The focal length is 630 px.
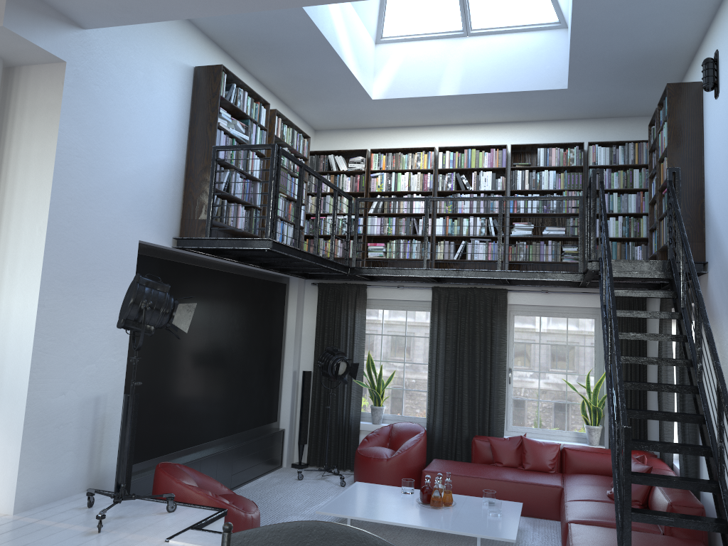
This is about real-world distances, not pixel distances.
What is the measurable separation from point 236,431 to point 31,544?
140 inches

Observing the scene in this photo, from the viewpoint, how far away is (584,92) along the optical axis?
696 cm

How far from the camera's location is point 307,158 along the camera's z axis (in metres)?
7.80

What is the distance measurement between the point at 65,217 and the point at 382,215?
451cm

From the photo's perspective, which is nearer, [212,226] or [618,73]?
[212,226]

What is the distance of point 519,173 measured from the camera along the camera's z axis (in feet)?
25.3

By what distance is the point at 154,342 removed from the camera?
5552 mm

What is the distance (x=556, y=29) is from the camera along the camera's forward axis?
276 inches

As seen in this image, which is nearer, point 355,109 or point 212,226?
point 212,226

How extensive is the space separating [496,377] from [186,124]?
457 cm

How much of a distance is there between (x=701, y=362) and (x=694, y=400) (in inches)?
12.6

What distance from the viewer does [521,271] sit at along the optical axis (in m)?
6.86

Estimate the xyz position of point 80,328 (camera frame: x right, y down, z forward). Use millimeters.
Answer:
(-2034, 582, 4522)

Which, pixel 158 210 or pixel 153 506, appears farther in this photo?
pixel 158 210

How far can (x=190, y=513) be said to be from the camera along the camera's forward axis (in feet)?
13.8

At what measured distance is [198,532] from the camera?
382 centimetres

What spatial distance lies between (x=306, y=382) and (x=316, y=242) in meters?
2.49

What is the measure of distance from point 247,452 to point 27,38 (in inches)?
191

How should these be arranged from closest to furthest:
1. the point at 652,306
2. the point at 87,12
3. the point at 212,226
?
the point at 87,12
the point at 212,226
the point at 652,306

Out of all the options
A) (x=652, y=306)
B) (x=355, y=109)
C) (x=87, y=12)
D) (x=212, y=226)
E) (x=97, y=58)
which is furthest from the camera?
(x=355, y=109)

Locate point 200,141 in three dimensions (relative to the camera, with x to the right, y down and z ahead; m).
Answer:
(-1.49, -0.97, 5.75)

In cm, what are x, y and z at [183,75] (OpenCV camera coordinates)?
(-164, -156, 572)

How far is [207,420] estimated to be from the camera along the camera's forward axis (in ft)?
21.1
